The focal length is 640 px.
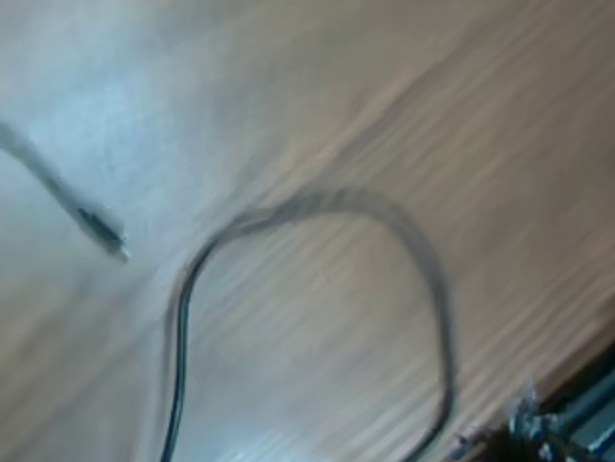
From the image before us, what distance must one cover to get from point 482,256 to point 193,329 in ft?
0.588

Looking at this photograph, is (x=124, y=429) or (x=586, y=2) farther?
(x=586, y=2)

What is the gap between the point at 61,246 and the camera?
31.6 cm

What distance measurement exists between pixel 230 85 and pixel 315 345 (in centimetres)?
15.2

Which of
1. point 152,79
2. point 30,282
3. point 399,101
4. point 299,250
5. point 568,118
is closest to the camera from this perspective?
point 30,282

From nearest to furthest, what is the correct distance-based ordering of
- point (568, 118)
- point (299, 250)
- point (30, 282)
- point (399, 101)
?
1. point (30, 282)
2. point (299, 250)
3. point (399, 101)
4. point (568, 118)

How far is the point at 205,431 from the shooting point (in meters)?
0.338

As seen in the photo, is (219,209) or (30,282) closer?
(30,282)

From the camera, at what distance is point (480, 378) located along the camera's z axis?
15.70 inches

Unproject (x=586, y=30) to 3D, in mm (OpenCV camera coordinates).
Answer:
(175, -129, 443)

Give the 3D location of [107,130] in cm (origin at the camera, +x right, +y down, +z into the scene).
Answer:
(-10.7, -5.4, 32.8)

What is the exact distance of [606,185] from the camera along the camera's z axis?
1.441 ft

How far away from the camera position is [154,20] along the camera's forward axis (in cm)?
34.1

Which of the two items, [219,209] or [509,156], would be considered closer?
[219,209]

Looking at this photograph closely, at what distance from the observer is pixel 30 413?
306 mm

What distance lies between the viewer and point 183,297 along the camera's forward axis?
33.8cm

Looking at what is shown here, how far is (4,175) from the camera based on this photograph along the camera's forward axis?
1.010 feet

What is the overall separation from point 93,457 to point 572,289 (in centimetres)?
30.1

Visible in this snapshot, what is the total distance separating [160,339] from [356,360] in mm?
112

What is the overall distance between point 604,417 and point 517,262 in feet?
0.324

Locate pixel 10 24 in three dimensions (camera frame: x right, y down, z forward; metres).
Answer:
(-0.156, -0.109, 0.313)

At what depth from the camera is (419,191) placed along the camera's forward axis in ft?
1.288

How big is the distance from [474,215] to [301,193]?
10.9 centimetres
